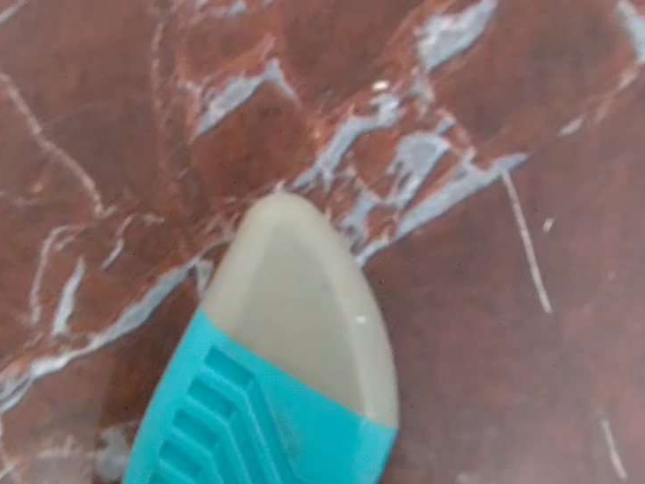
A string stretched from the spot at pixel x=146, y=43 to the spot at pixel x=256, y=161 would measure 2.4 cm.
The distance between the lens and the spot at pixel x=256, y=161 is 9.4 cm.
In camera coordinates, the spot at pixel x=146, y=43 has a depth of 8.9 cm.
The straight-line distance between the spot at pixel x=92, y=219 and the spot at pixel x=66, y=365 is 2.3 cm.
